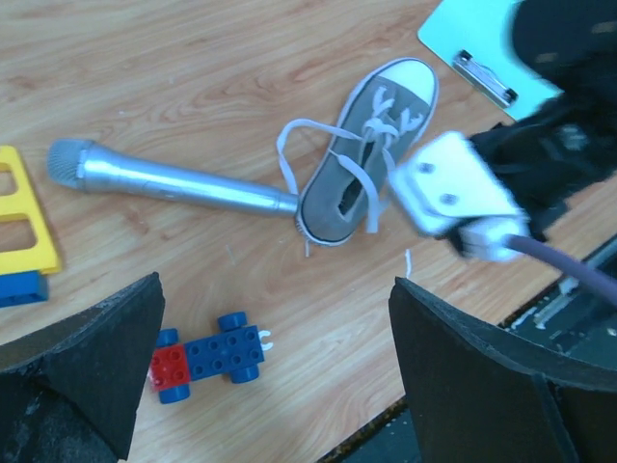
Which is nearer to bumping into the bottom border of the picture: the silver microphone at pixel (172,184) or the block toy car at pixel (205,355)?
the block toy car
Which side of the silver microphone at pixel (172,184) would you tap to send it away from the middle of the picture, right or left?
right
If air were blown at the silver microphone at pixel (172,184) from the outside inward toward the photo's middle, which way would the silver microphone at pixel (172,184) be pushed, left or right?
right
